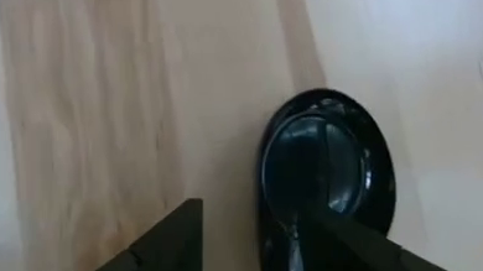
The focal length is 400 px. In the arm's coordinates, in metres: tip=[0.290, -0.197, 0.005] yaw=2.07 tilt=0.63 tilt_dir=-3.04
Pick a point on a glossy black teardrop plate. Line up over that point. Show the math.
Glossy black teardrop plate: pixel (332, 165)
Going straight down, the gripper lands at: (234, 222)
Gap right in the image ≈ 0.027 m
Gap up in the image ≈ 0.017 m
Image right, in the arm's axes = (cos(yaw), sin(yaw)) = (cos(2.07), sin(2.07)) = (-0.479, 0.878)
Image up, in the arm's axes = (-sin(yaw), cos(yaw)) = (-0.878, -0.479)
Move = gap right × image right + gap up × image up = 0.027 × (-0.479, 0.878) + 0.017 × (-0.878, -0.479) = (-0.028, 0.016) m
Target = tip + move = (0.290, -0.197) + (-0.028, 0.016) = (0.262, -0.181) m
Distance to move = √((-0.028)² + 0.016²) = 0.032 m
Already lined up (within 0.02 m)? 0.032 ≥ 0.02, so no
